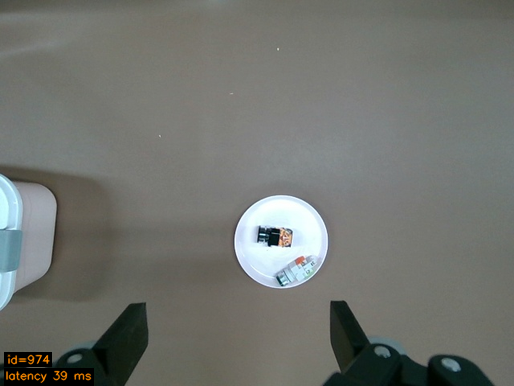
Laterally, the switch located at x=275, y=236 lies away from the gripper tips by 48 mm right.
